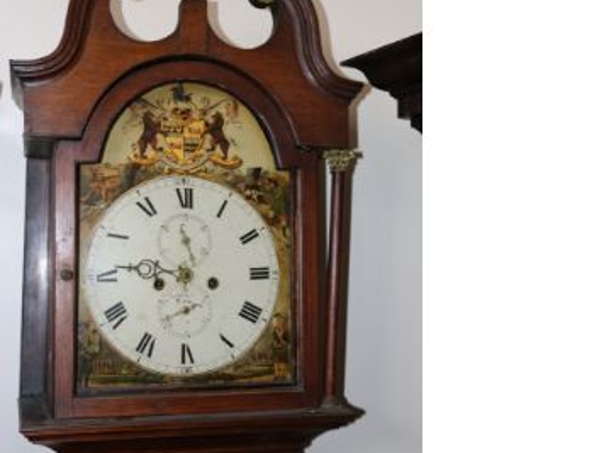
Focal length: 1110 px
### Tell me how far into the scene the seconds subdial sits, measured from the camera. Answer in a sentence.
The seconds subdial sits about 1.70 m away.

### At what distance from the camera does the minute hand appear? Answer in a sentence.
The camera is 1.69 m from the minute hand.

### Please tell me the depth of the arched clock dial @ (182, 275) as seen from the camera. Tell me briefly.
1.70 m or so.

### Give the depth of the reeded column @ (336, 272) relative to the camera. Tell me briefly.
Roughly 1.76 m from the viewpoint.

### Can you tell me whether point (375, 155) or point (126, 292) is closer to the camera? Tell me briefly.
Should be point (126, 292).

### Determine whether point (109, 370) is positioned at a distance of less than 1 m from the camera. Return a boolean.
False

